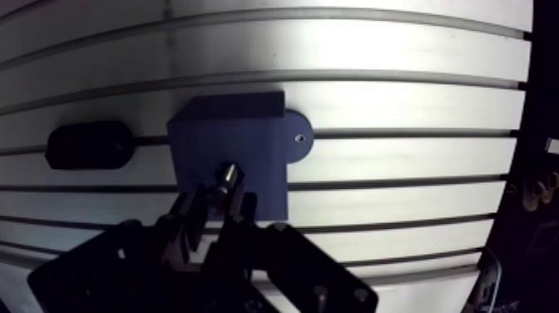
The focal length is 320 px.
How far away from the viewer does the screw at pixel (299, 139) sit?
a. 25.9 cm
b. 67.5 cm
c. 109.0 cm
d. 41.8 cm
a.
How far from the camera would you say the surface at (42, 240) is?
a. 48.8 cm
b. 70.4 cm
c. 33.8 cm
c.
Next: the surface at (345, 193) or the surface at (142, 36), which is closer to the camera?
a. the surface at (142, 36)
b. the surface at (345, 193)
a.
Which one is more in the foreground, the surface at (74, 45) or the surface at (61, 240)?
a. the surface at (61, 240)
b. the surface at (74, 45)
b.
From the surface at (42, 240), how far is the screw at pixel (299, 139)?
a. 21.3 cm
b. 36.7 cm
b.
